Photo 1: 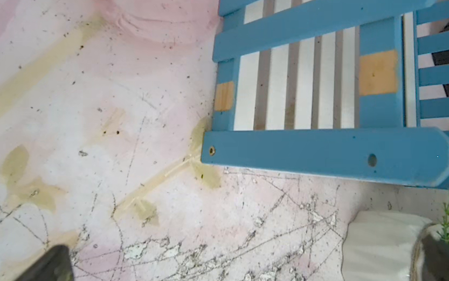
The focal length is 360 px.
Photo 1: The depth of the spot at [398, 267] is 32.0 cm.
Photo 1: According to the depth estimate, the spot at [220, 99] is 27.1 cm from the camera.
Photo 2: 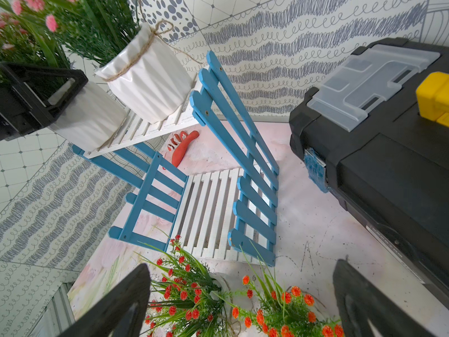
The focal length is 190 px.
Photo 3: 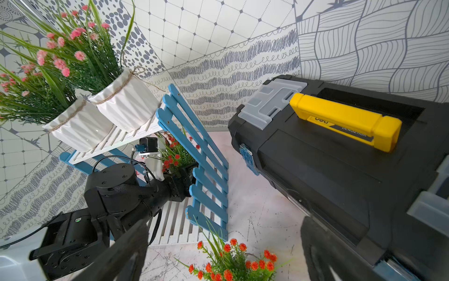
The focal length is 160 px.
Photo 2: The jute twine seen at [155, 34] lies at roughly 22.9 cm from the camera.
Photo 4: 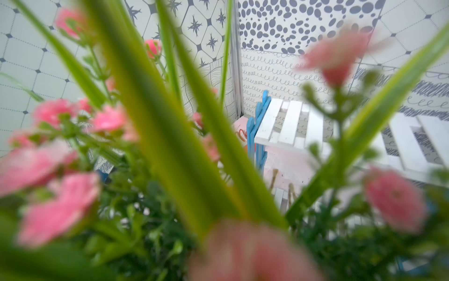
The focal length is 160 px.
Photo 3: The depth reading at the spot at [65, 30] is 20.9 cm.
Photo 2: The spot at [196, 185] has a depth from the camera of 56.5 cm.
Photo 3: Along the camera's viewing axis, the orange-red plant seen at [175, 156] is 37.0 cm out.
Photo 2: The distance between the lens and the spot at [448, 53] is 19.0 cm.
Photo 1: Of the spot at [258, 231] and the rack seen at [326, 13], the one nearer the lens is the rack seen at [326, 13].
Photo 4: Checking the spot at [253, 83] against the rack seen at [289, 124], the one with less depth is the rack seen at [289, 124].
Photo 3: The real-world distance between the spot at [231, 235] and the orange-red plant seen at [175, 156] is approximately 22.4 cm.
